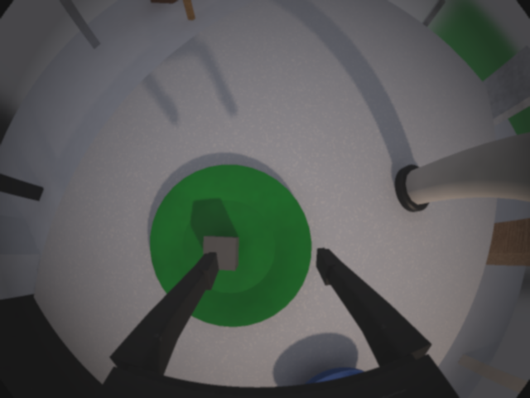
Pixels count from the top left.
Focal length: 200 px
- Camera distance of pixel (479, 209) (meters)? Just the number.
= 0.318
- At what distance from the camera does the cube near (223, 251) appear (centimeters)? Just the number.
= 24.0
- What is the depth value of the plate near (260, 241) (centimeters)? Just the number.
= 28.5
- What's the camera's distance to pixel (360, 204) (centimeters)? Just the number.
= 30.4
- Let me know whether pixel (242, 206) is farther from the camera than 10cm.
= Yes.
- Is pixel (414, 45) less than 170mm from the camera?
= No.
